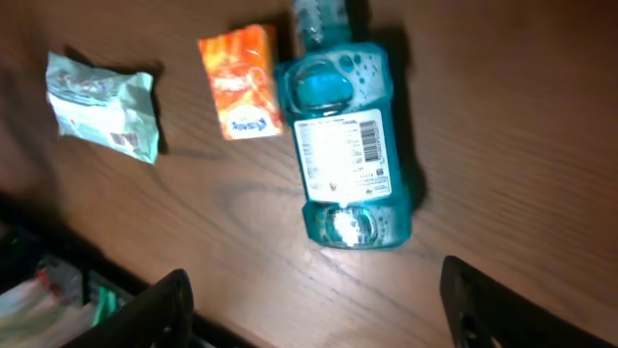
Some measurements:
In this image, the depth of the table near (505, 116) is roughly 0.19 m.
As the crow flies, the small orange box near (239, 80) to the table near (505, 116) is 0.17 m.
A string stretched from the spot at pixel (312, 315) to the blue mouthwash bottle near (344, 156) would measure 0.18 m.
Between the spot at pixel (509, 116) and the spot at pixel (263, 130), the distance is 0.16 m.
